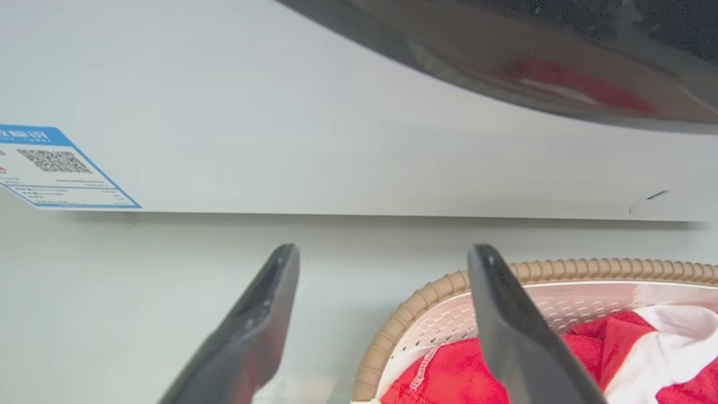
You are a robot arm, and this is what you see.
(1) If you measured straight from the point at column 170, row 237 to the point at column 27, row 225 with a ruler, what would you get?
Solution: 9.7 cm
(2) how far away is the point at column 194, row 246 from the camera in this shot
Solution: 31.9 cm
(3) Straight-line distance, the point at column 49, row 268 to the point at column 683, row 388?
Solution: 40.2 cm
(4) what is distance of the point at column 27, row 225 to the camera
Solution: 30.6 cm
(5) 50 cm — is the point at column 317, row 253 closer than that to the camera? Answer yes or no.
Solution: yes
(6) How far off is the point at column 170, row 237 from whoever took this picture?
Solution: 31.9 cm
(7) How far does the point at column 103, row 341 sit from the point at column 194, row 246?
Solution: 8.7 cm
